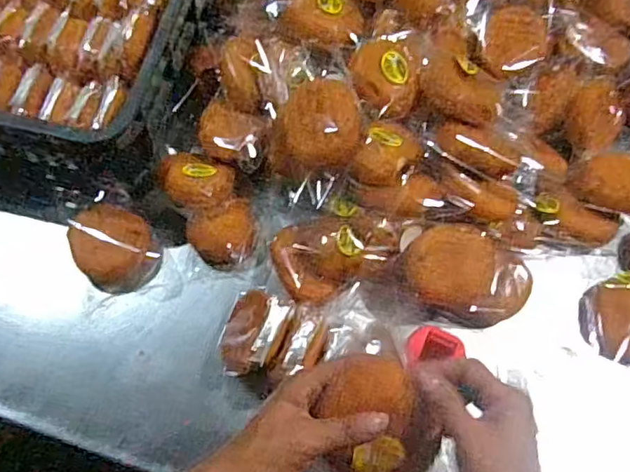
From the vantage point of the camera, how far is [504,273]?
26.07 inches

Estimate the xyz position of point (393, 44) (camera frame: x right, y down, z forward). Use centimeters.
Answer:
(9.3, -22.7, 66.4)

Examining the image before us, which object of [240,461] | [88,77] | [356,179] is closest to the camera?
[240,461]

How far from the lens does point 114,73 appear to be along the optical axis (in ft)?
2.281

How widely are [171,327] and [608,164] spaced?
57.8 centimetres

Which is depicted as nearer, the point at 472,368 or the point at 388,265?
the point at 472,368

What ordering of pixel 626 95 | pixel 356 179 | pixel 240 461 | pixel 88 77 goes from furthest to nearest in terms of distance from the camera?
pixel 626 95 → pixel 88 77 → pixel 356 179 → pixel 240 461

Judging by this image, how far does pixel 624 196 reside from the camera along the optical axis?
698 millimetres

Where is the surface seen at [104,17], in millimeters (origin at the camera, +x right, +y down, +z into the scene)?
(-276, -287, 732)

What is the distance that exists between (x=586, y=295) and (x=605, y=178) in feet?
0.500

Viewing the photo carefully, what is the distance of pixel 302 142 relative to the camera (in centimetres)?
62.9

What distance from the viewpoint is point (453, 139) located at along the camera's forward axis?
640mm

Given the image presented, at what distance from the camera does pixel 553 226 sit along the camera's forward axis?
727 millimetres

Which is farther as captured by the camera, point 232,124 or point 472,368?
point 232,124

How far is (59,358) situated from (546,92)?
27.73 inches

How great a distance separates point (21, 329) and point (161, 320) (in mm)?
171

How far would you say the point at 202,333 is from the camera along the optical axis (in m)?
0.669

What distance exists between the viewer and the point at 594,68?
2.472ft

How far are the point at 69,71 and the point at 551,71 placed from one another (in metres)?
0.629

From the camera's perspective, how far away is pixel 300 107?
631 mm

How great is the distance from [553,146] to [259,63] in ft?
1.305

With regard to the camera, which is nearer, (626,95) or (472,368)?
(472,368)

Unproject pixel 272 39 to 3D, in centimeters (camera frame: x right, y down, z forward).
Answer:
(-5.2, -24.3, 68.9)
